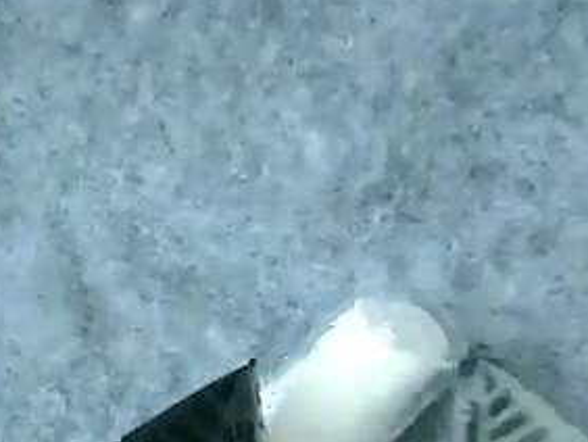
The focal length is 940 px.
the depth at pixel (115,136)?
13.1 cm
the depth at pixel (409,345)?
12.3 cm
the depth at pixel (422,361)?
12.3 cm
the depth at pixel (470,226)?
12.1 cm
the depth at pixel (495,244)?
12.1 cm
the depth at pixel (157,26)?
12.4 cm
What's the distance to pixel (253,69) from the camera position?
12.2 cm
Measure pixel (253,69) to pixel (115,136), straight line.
2.3 cm
